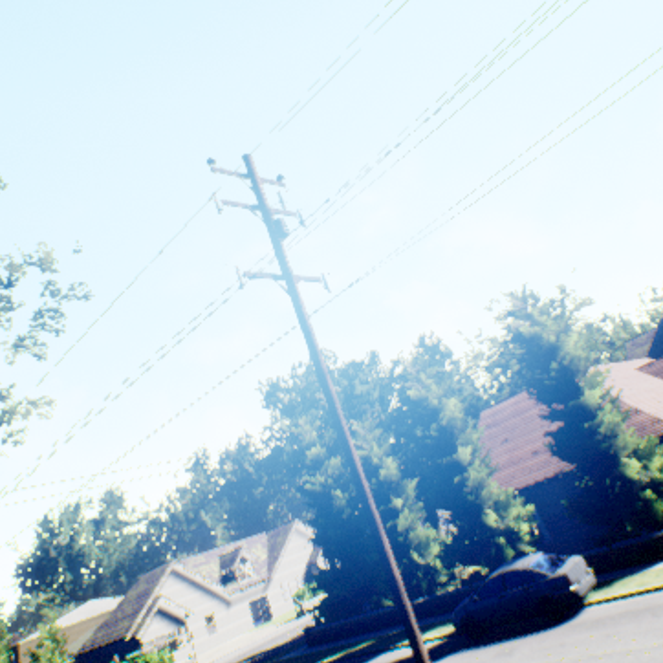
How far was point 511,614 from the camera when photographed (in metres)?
19.9

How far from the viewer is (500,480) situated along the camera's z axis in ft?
97.6

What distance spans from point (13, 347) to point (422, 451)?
1965 cm

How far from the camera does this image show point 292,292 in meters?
11.5

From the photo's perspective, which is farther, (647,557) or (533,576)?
(647,557)

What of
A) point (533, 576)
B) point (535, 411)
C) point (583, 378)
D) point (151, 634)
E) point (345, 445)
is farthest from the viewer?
point (151, 634)

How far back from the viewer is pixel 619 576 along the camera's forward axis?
20795mm

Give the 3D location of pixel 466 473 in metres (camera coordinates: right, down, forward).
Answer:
(5.88, 6.00, 26.80)

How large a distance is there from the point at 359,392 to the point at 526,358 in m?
13.8

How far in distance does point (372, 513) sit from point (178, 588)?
5206 centimetres

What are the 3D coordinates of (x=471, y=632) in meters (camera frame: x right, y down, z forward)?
(4.60, 9.66, 20.89)

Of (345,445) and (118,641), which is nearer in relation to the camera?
(345,445)

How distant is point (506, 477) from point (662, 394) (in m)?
8.84

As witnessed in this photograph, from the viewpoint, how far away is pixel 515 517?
26.7 metres

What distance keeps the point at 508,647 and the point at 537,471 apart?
11203 millimetres

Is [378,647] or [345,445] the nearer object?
[345,445]

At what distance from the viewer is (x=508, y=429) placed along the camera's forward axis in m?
32.2

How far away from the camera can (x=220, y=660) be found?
4343 cm

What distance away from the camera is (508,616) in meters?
20.0

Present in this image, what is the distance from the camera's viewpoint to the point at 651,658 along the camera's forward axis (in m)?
13.1

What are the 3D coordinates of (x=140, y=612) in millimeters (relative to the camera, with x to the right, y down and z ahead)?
(-15990, 22989, 53061)

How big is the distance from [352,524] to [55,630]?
5924cm

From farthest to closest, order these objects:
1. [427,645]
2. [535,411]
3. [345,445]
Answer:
[535,411]
[427,645]
[345,445]
